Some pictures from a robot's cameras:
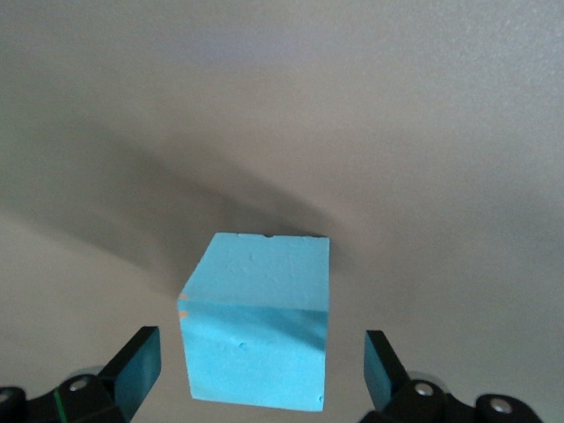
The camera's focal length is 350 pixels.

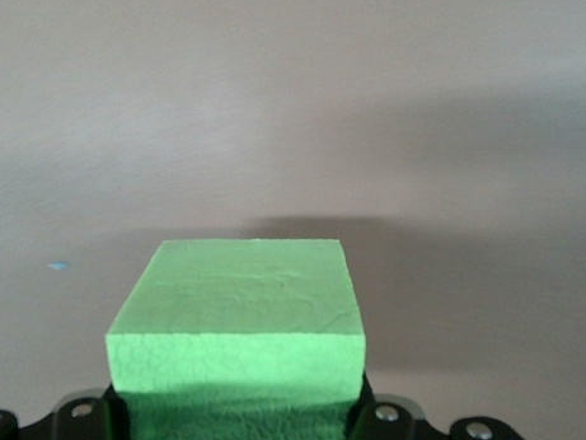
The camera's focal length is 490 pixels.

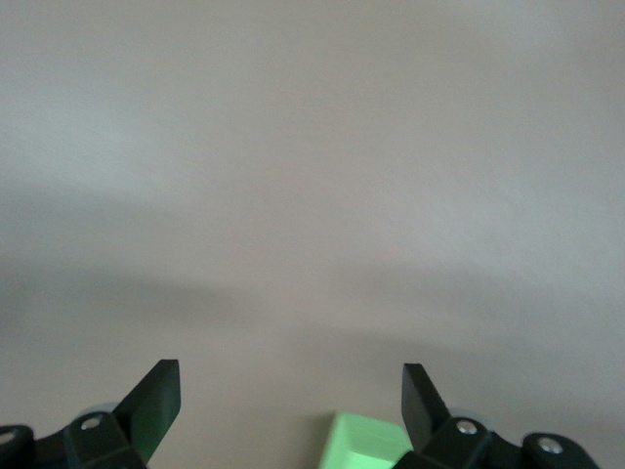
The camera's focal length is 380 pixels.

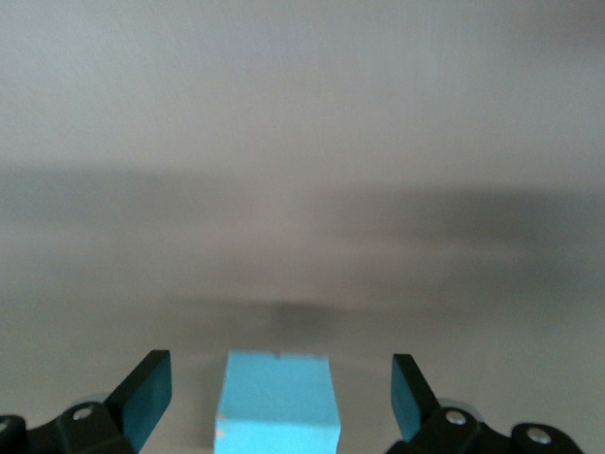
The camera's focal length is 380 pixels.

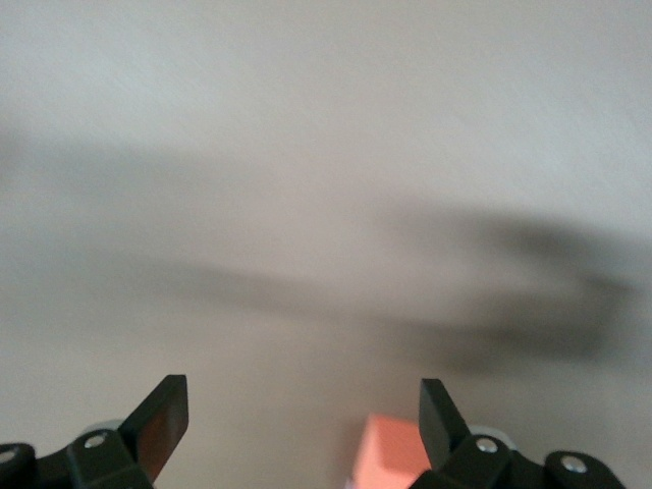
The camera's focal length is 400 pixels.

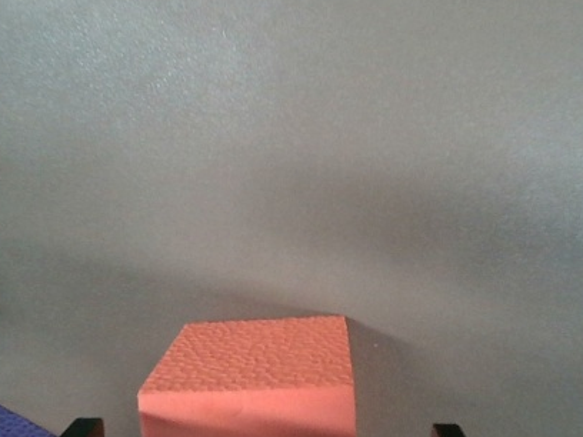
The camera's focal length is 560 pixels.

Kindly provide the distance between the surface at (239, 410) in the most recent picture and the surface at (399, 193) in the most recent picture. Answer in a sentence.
The distance is about 9.4 centimetres.

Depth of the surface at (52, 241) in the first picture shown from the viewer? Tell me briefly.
Close to 20.2 centimetres.

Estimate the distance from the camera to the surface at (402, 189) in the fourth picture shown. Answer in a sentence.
It's roughly 20.1 centimetres from the lens.

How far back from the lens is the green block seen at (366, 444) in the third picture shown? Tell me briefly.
Roughly 30.5 centimetres.

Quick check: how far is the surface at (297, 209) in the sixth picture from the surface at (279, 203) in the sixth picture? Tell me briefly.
Just about 0.7 centimetres.

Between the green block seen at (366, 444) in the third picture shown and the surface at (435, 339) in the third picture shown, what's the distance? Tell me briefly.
roughly 11.0 centimetres

